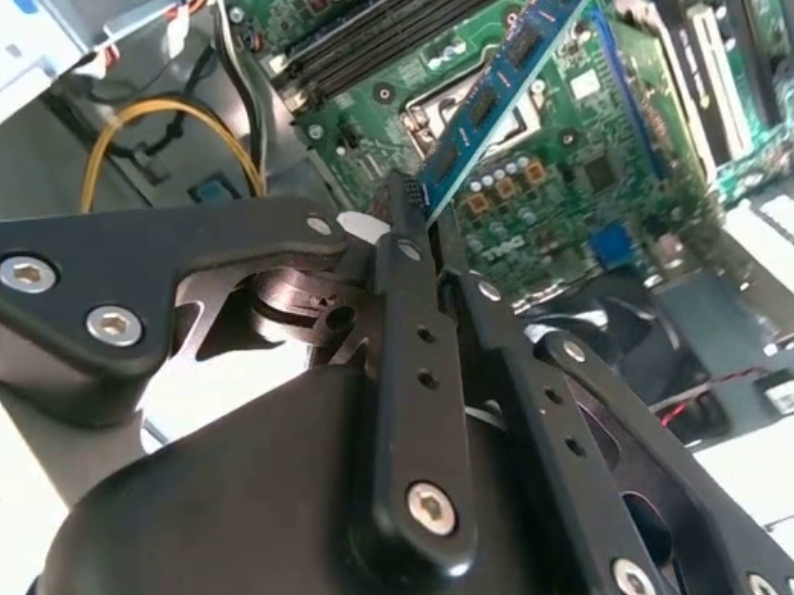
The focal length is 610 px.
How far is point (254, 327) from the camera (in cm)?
11.3
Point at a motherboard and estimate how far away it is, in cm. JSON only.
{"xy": [661, 112], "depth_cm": 27.7}
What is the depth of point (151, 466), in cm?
6.4
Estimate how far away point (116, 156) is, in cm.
35.1
